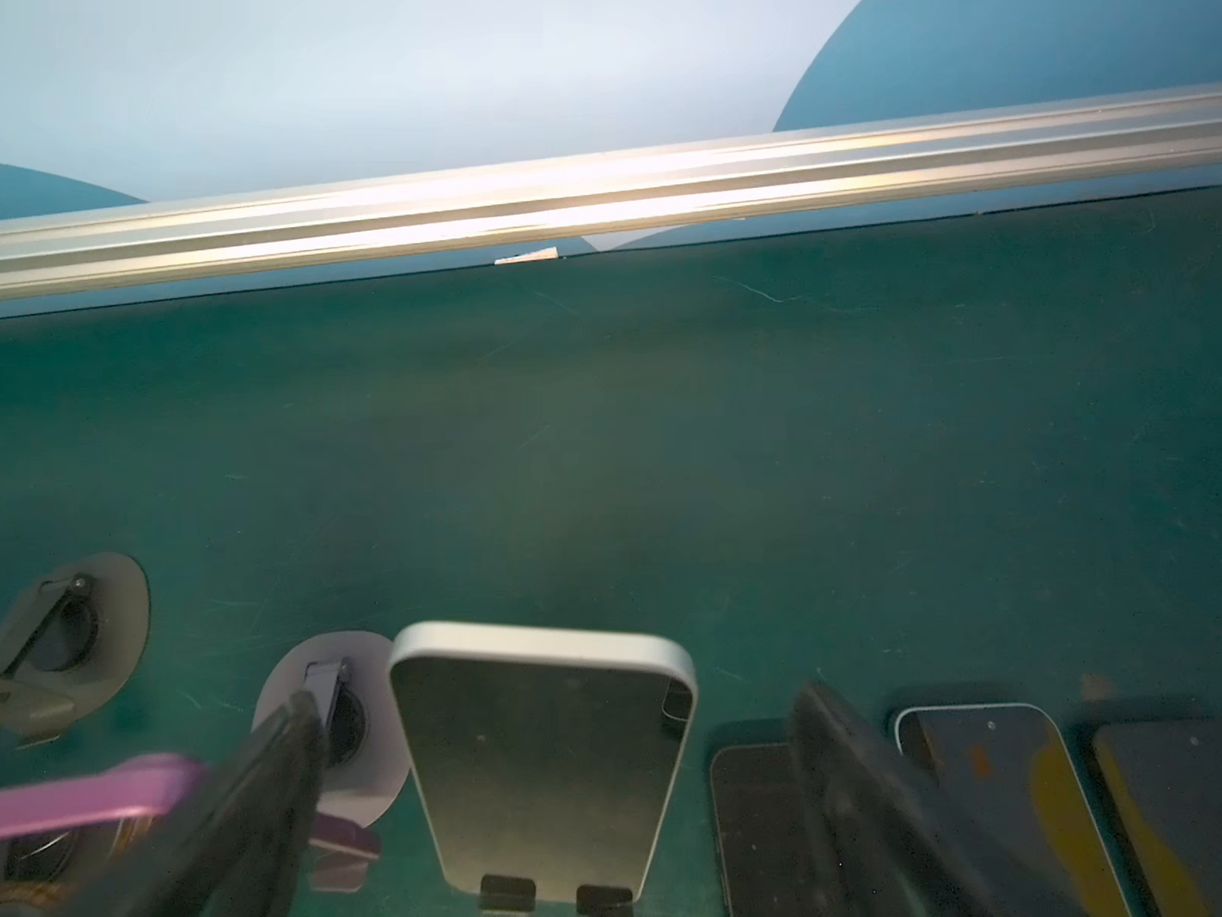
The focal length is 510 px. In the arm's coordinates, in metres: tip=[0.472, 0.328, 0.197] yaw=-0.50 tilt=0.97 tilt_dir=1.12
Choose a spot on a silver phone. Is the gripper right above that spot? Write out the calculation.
Silver phone: pixel (524, 794)
Where the gripper would land: (551, 715)
Gap right in the image ≈ -0.011 m
Gap up in the image ≈ -0.018 m
Image right, in the arm's axes = (cos(yaw), sin(yaw)) = (cos(-0.50), sin(-0.50)) = (0.878, -0.479)
Image up, in the arm's axes = (-sin(yaw), cos(yaw)) = (0.479, 0.878)
Move = gap right × image right + gap up × image up = -0.011 × (0.878, -0.479) + (-0.018) × (0.479, 0.878) = (-0.018, -0.011) m
Target = tip + move = (0.472, 0.328) + (-0.018, -0.011) = (0.454, 0.317) m
Length of the move = √((-0.018)² + (-0.011)²) = 0.021 m
Lined up (within 0.02 m)? 0.021 ≥ 0.02, so no
